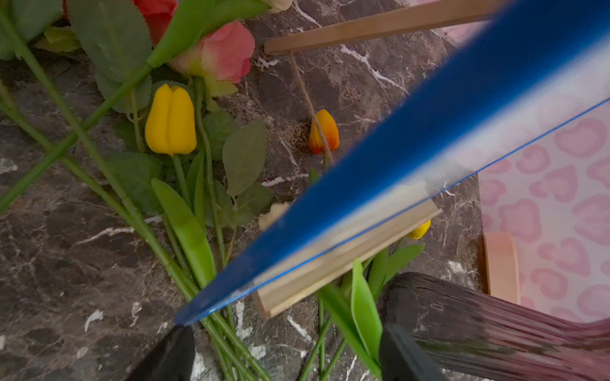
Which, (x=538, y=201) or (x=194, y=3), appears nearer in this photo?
(x=194, y=3)

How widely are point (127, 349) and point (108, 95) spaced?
16.4cm

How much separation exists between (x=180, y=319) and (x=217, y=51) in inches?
6.91

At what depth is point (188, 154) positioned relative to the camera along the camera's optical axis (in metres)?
0.209

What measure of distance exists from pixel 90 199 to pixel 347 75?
312 millimetres

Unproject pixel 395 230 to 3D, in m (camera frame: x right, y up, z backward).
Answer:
(0.081, -0.033, -0.259)

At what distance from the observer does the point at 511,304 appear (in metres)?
0.312

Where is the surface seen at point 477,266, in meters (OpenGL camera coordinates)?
(0.345, -0.143, -0.590)

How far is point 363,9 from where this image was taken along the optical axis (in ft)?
1.326

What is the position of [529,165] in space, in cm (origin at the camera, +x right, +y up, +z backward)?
(49.7, 5.5, -65.3)

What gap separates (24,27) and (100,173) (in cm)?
8.5

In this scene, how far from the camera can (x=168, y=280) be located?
208 millimetres

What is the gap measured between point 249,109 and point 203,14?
97 mm

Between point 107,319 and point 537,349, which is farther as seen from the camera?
point 537,349

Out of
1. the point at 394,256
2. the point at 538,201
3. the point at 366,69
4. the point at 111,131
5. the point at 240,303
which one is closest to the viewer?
the point at 111,131

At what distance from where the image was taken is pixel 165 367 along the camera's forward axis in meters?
0.072

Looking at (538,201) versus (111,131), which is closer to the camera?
(111,131)

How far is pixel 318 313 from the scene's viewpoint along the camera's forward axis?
30.4 cm

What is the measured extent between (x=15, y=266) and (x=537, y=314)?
431 millimetres

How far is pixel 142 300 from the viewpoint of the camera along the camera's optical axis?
0.640ft

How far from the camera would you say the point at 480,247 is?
0.611 metres

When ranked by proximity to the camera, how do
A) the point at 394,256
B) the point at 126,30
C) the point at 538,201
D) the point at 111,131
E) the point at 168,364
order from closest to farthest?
the point at 168,364 → the point at 126,30 → the point at 111,131 → the point at 394,256 → the point at 538,201

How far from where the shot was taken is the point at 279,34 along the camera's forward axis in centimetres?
29.9
